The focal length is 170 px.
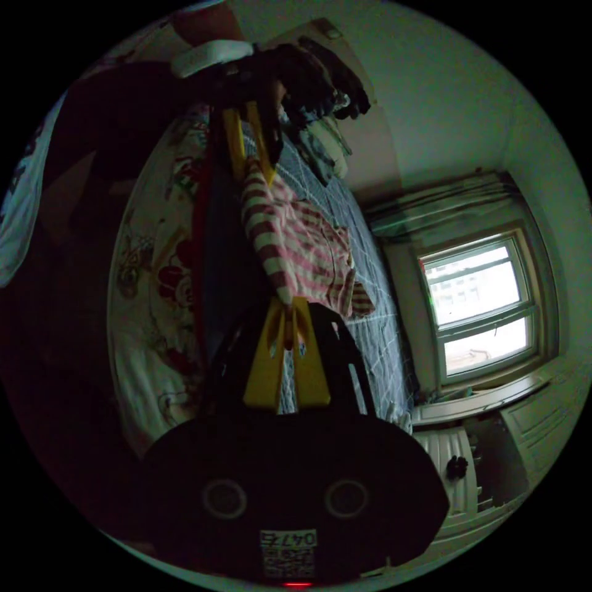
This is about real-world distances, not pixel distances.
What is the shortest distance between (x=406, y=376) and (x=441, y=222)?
1725 millimetres

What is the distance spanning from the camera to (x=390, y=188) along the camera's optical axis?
1480 mm

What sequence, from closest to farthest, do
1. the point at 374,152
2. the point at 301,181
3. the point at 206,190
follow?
the point at 206,190
the point at 301,181
the point at 374,152

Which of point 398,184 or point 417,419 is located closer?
point 417,419

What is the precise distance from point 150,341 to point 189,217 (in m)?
0.128

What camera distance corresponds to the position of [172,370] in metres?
0.121

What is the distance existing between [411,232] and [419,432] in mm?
2031

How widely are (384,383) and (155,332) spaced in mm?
864

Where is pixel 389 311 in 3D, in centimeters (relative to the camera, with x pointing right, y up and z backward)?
(72.7, -9.0, -125.8)

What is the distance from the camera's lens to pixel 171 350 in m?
0.124

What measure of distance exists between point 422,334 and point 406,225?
3.974 ft

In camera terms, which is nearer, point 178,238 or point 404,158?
point 178,238

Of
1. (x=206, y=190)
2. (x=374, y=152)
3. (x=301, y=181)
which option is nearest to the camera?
(x=206, y=190)

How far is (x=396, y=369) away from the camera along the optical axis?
104.2 centimetres

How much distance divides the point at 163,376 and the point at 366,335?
0.619 m

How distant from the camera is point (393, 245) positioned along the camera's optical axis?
1.795 m

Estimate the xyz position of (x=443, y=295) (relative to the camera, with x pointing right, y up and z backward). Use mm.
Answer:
(1840, 51, -1734)

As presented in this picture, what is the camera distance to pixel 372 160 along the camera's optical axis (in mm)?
1172

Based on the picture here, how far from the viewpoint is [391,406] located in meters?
0.683

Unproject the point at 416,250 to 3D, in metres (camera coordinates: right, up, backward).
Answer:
(1.358, 0.566, -1.659)

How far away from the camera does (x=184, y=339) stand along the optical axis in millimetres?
134

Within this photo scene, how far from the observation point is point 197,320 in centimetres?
14.6

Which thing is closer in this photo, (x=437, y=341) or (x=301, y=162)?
(x=301, y=162)
